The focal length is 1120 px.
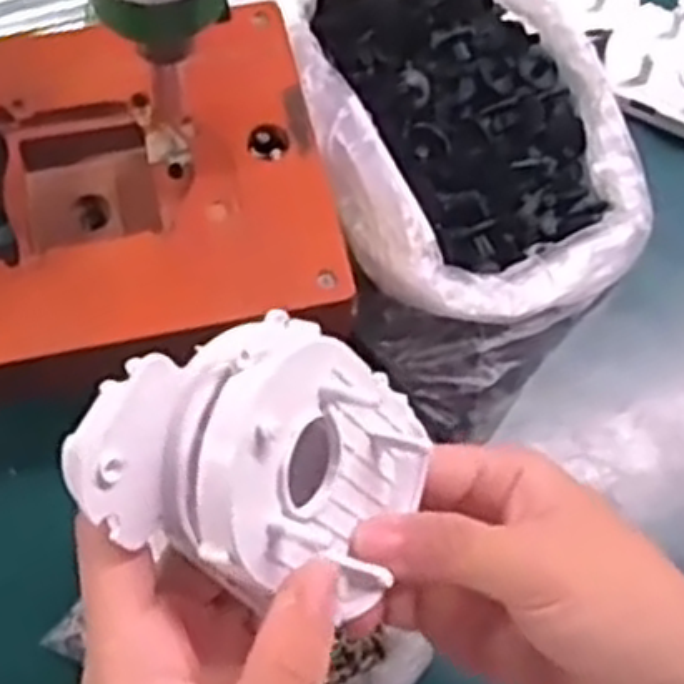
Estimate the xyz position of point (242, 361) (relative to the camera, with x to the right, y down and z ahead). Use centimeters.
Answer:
(-2.4, 0.4, 27.4)

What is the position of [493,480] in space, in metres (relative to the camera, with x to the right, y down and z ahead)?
(0.045, 0.040, 0.338)

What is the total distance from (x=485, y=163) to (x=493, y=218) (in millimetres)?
29

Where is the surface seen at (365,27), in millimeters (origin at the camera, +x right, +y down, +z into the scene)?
(11, -149, 518)

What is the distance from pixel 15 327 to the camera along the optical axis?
416 millimetres

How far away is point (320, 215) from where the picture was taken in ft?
1.45

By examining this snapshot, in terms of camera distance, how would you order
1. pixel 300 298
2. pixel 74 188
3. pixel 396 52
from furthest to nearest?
pixel 396 52
pixel 74 188
pixel 300 298

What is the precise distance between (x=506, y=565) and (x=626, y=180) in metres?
0.26

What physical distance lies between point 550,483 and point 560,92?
0.26 metres

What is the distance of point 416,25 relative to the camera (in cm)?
52.6

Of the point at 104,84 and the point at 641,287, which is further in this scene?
the point at 641,287

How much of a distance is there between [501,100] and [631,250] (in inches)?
3.77

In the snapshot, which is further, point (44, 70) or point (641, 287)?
point (641, 287)

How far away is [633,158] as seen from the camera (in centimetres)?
52.2

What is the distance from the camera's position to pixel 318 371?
290mm

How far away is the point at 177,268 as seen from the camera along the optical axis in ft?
1.42

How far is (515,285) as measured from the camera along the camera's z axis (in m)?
0.47

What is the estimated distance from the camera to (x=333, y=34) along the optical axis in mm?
513

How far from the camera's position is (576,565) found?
32.3cm

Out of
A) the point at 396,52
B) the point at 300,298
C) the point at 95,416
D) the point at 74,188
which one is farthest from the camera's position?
the point at 396,52

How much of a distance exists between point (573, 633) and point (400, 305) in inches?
6.87

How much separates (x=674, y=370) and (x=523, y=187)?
106mm

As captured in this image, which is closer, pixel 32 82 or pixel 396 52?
pixel 32 82
